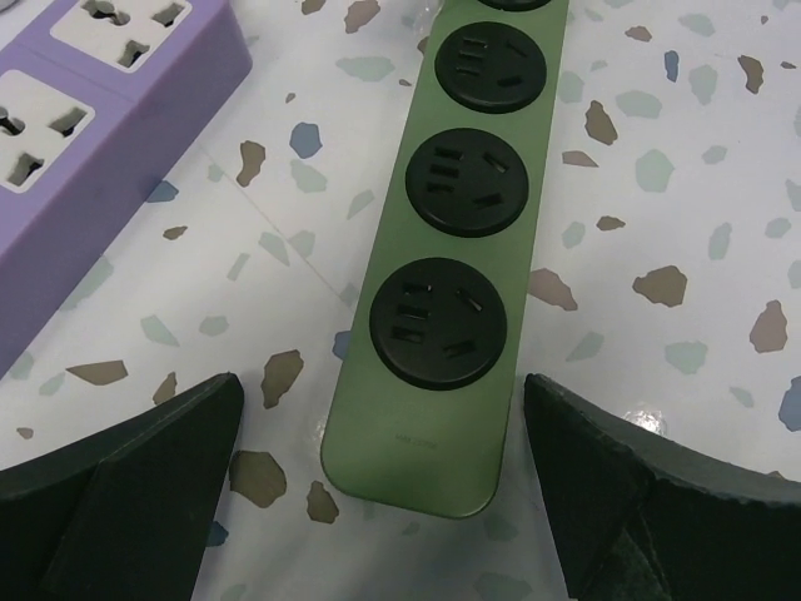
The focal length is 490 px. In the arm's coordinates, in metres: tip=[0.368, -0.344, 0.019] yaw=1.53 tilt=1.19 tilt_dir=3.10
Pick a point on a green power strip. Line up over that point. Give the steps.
Green power strip: at (416, 431)
Spot straight below the gripper: (381, 385)
Gap right in the picture ≈ 0.010 m
Gap up in the picture ≈ -0.016 m
Picture right, in the arm's axes = (cos(yaw), sin(yaw)) = (cos(1.53), sin(1.53)) = (0.041, 0.999)
Picture up, in the arm's axes = (-sin(yaw), cos(yaw)) = (-0.999, 0.041)
Move = gap right × picture right + gap up × picture up = 0.010 × (0.041, 0.999) + (-0.016) × (-0.999, 0.041) = (0.016, 0.009) m
Goal = tip + move = (0.368, -0.344) + (0.016, 0.009) = (0.384, -0.335) m
Length of the move = √(0.016² + 0.009²) = 0.018 m
Lined up to begin with (within 0.02 m)? 0.018 < 0.02, so yes
